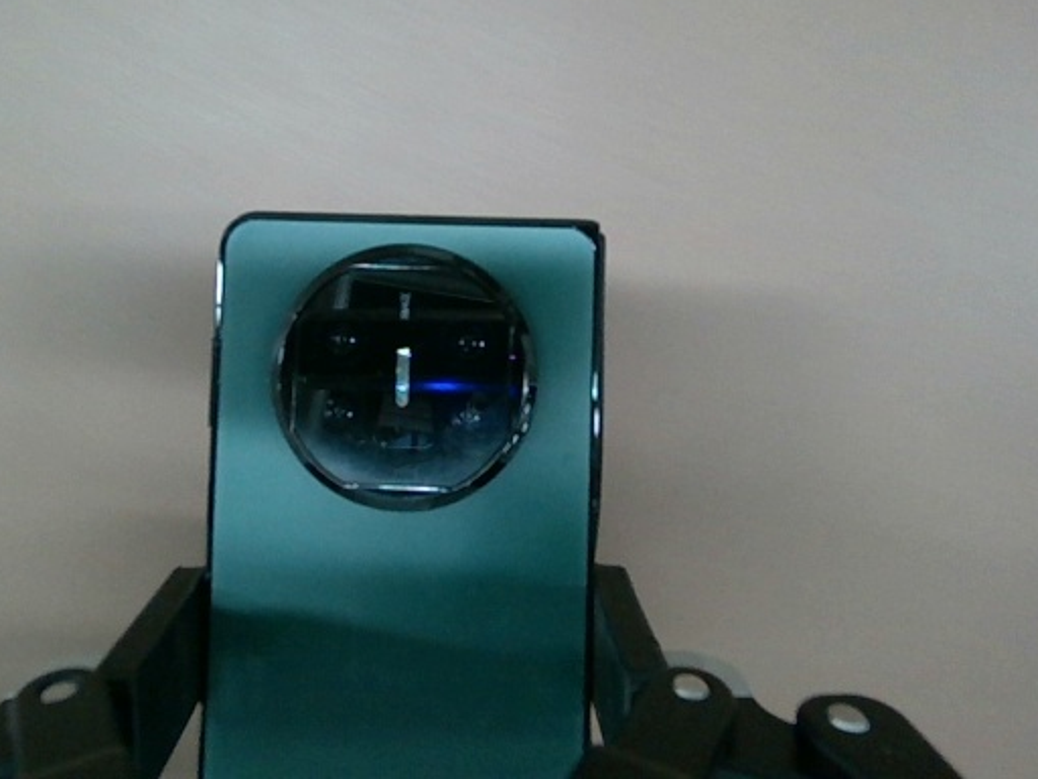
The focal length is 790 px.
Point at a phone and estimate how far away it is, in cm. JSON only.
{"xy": [406, 398], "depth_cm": 13.7}
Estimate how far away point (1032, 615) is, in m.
0.240
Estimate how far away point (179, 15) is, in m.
0.199
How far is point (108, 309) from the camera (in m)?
0.208
